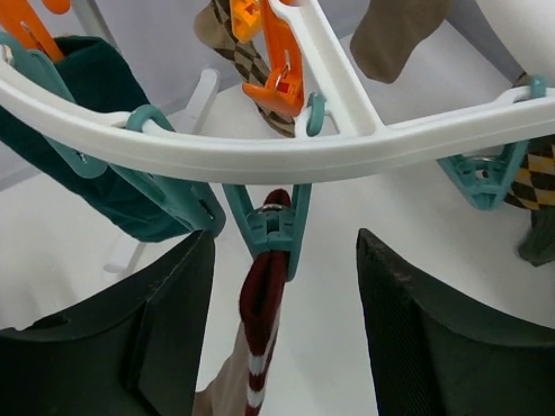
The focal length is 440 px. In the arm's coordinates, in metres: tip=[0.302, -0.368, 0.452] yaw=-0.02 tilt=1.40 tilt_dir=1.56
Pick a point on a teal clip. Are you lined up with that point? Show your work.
Teal clip: at (269, 229)
Where the gripper would land if it went straight down: (281, 240)
Offset right in the picture: about -0.004 m
Offset up in the picture: about 0.002 m
Picture right, in the arm's axes = (cos(yaw), sin(yaw)) = (cos(-0.02), sin(-0.02)) = (1.000, -0.020)
Picture up, in the arm's axes = (-sin(yaw), cos(yaw)) = (0.020, 1.000)
Move = offset right * picture right + offset up * picture up = -0.004 * (1.000, -0.020) + 0.002 * (0.020, 1.000) = (-0.004, 0.002) m
New position = tip + move = (0.302, -0.368) + (-0.004, 0.002) = (0.298, -0.366) m
Distance to move = sqrt((-0.004)^2 + 0.002^2) = 0.004 m
Lined up (within 0.02 m)? 0.004 < 0.02, so yes
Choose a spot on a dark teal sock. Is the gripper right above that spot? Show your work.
Dark teal sock: at (106, 73)
Where the gripper would land if it went straight down: (281, 240)
Offset right in the picture: about -0.092 m
Offset up in the picture: about 0.104 m
Picture right, in the arm's axes = (cos(yaw), sin(yaw)) = (cos(-0.02), sin(-0.02)) = (1.000, -0.020)
Picture up, in the arm's axes = (-sin(yaw), cos(yaw)) = (0.020, 1.000)
Move = offset right * picture right + offset up * picture up = -0.092 * (1.000, -0.020) + 0.104 * (0.020, 1.000) = (-0.090, 0.106) m
New position = tip + move = (0.302, -0.368) + (-0.090, 0.106) = (0.212, -0.262) m
Distance to move = sqrt((-0.090)^2 + 0.106^2) = 0.139 m
Lined up (within 0.02 m)? 0.139 >= 0.02, so no
